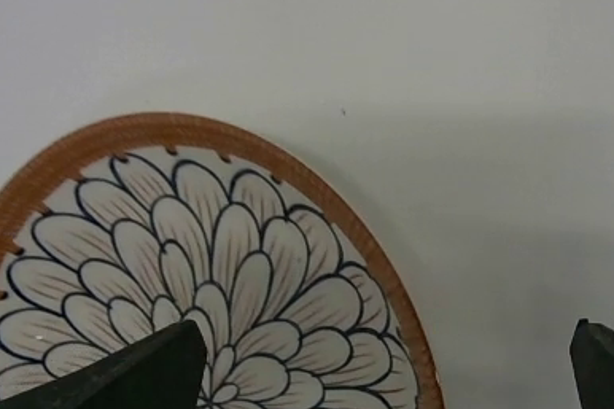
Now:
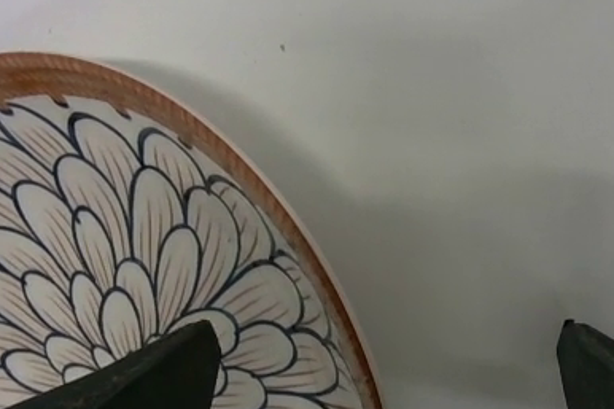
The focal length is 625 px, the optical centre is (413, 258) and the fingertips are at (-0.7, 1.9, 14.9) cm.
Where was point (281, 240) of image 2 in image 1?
[352, 252]
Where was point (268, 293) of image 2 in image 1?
[330, 302]
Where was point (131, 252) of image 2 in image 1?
[210, 276]
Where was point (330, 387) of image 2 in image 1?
[382, 376]
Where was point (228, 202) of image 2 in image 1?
[303, 227]
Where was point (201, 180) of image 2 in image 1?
[281, 211]
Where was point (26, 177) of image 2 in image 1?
[125, 216]
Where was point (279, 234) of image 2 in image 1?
[351, 247]
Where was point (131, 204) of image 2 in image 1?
[214, 235]
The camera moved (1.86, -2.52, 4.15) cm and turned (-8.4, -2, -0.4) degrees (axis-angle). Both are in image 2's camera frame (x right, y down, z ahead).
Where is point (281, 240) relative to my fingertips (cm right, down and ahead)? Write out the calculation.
Match in image 1: (352, 252)
Lens distortion: small
Without the rotation = (352, 252) rotated by (8.4, 2, 0.4) degrees = (374, 159)
Shift in x = 374 − 281 = 93 px
Pixels from centre = 374 − 413 = -39 px
Depth = (focal length × move right − pixels from centre × move ahead) / shift = (625 × 1.86 − (-39) × 4.15) / 93 = (1162.5 − (-161.85)) / 93 = 1324.35 / 93 = 14.2 cm
Right of the camera = (x − centre x) × depth / focal length = (281 − 413) × 14.2 / 625 = -3.0 cm
Down from the camera = (y − centre y) × depth / focal length = (240 − 258) × 14.2 / 625 = -0.4 cm
From the fingertips = (right, down, depth) − fingertips = (-3.0, -0.4, 14.2) − (-0.7, 1.9, 14.9) = (-2.3, -2.3, -0.7) cm
Would the fingertips close on that exact spot? no
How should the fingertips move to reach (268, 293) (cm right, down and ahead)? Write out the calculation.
Match in image 1: (330, 302)
Lens distortion: small
Without the rotation = (330, 302) rotated by (8.4, 2, 0.4) degrees = (352, 210)
Shift in x = 352 − 268 = 84 px
Pixels from centre = 352 − 413 = -61 px
Depth = (focal length × move right − pixels from centre × move ahead) / shift = (625 × 1.86 − (-61) × 4.15) / 84 = (1162.5 − (-253.15)) / 84 = 1415.65 / 84 = 16.9 cm
Right of the camera = (x − centre x) × depth / focal length = (268 − 413) × 16.9 / 625 = -3.9 cm
Down from the camera = (y − centre y) × depth / focal length = (293 − 258) × 16.9 / 625 = 0.9 cm
From the fingertips = (right, down, depth) − fingertips = (-3.9, 0.9, 16.9) − (-0.7, 1.9, 14.9) = (-3.2, -1.0, 2.0) cm
Would the fingertips close on that exact spot? no
